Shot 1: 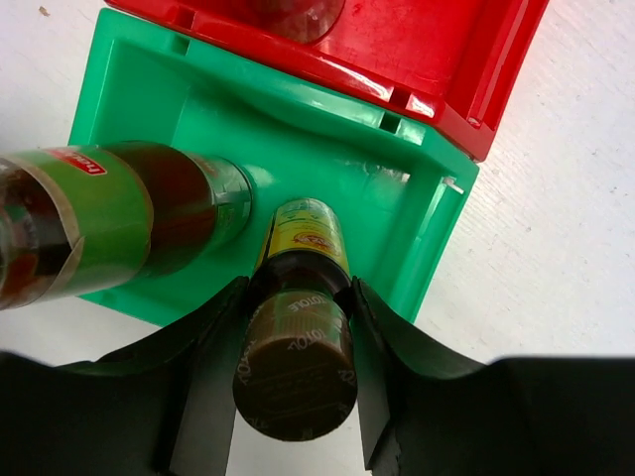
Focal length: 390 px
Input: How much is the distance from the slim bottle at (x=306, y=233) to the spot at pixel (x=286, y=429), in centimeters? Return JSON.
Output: {"estimate_cm": 7.5}
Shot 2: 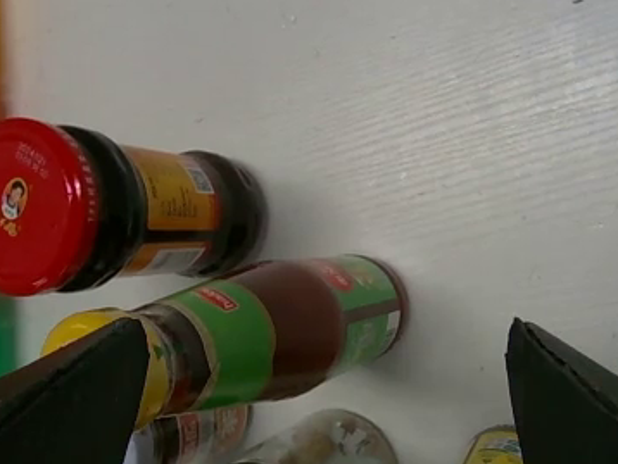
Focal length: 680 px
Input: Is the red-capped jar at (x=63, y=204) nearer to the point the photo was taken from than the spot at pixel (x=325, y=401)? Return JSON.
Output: {"estimate": true}
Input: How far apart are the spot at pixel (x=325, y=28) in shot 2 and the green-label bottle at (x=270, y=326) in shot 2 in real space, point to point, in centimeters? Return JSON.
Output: {"estimate_cm": 18.8}
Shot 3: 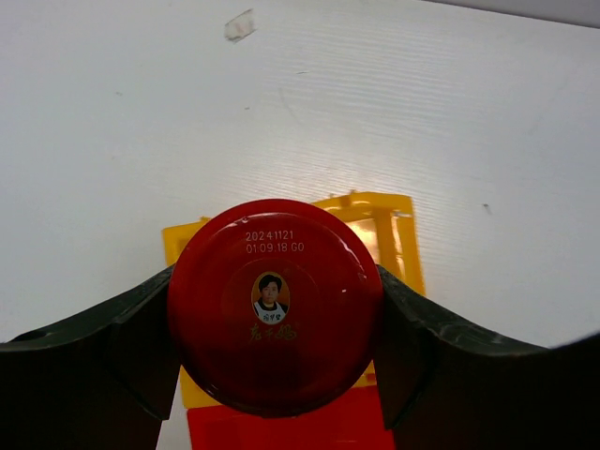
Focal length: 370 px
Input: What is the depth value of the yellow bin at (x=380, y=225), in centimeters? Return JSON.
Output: {"estimate_cm": 26.5}
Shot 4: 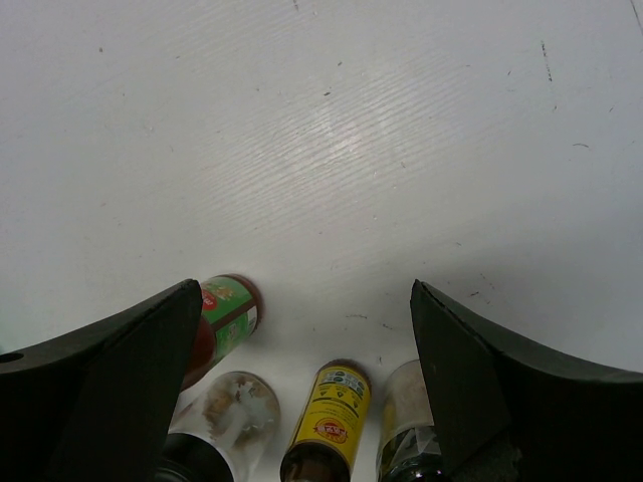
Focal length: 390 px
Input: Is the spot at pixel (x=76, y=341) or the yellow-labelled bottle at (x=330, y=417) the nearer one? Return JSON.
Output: {"estimate": "spot at pixel (x=76, y=341)"}
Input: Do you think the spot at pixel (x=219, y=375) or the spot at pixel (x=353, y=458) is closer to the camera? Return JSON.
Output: {"estimate": "spot at pixel (x=353, y=458)"}
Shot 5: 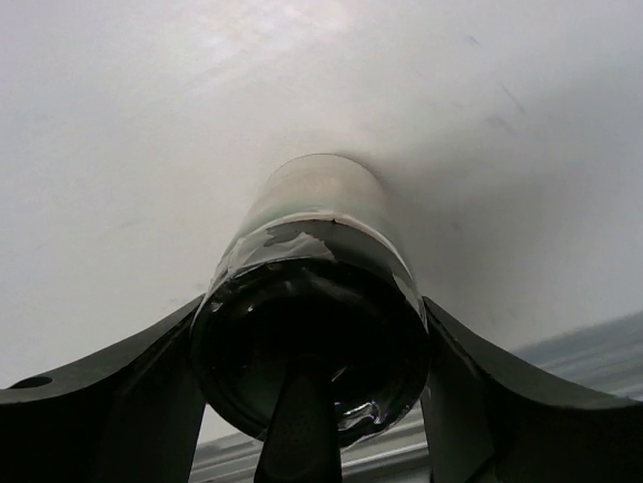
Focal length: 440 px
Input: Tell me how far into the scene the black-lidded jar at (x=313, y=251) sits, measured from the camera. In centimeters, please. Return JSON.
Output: {"estimate_cm": 10.0}
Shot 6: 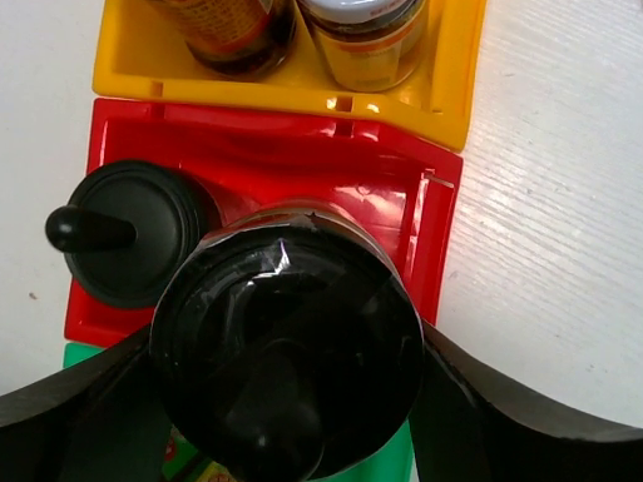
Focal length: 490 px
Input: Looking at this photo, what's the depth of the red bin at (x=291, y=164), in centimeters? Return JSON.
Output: {"estimate_cm": 27.7}
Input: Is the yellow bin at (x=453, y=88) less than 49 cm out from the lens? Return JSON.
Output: {"estimate": true}
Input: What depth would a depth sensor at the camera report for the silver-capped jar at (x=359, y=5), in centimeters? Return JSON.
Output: {"estimate_cm": 19.3}
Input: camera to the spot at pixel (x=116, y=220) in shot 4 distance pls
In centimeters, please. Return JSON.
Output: {"estimate_cm": 32.1}
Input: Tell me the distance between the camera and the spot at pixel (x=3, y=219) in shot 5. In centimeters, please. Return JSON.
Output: {"estimate_cm": 25.5}
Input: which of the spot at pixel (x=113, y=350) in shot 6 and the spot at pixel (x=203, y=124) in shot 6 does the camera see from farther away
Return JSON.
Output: {"estimate": "spot at pixel (x=203, y=124) in shot 6"}
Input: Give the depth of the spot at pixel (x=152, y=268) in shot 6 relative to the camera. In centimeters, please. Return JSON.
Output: {"estimate_cm": 19.2}
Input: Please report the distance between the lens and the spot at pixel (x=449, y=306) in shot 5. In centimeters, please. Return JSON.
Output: {"estimate_cm": 24.3}
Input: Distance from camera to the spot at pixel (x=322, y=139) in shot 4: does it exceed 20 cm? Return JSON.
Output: {"estimate": true}
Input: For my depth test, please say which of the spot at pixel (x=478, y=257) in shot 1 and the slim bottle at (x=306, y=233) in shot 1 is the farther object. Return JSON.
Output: {"estimate": "spot at pixel (x=478, y=257) in shot 1"}
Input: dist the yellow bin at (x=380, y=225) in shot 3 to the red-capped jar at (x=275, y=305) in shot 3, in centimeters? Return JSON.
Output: {"estimate_cm": 17.5}
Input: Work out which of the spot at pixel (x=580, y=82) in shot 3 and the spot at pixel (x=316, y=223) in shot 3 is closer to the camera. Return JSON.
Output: {"estimate": "spot at pixel (x=316, y=223) in shot 3"}
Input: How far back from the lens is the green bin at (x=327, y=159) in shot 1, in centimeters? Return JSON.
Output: {"estimate_cm": 23.1}
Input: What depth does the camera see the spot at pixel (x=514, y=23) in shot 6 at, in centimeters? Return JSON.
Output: {"estimate_cm": 27.8}
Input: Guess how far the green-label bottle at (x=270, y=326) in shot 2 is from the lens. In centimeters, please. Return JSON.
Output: {"estimate_cm": 21.7}
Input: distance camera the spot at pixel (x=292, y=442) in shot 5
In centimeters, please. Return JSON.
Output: {"estimate_cm": 7.9}
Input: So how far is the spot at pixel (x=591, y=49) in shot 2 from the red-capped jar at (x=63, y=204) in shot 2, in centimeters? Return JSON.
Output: {"estimate_cm": 22.8}
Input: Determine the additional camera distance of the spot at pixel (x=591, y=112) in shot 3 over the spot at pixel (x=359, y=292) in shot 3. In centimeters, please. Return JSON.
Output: {"estimate_cm": 20.1}
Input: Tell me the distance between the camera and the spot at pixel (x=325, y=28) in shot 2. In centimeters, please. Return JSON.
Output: {"estimate_cm": 34.8}
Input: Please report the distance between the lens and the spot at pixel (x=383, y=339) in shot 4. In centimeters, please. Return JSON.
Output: {"estimate_cm": 29.0}
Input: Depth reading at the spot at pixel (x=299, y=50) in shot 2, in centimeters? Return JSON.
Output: {"estimate_cm": 35.4}
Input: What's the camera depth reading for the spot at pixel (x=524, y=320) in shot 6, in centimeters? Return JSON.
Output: {"estimate_cm": 27.5}
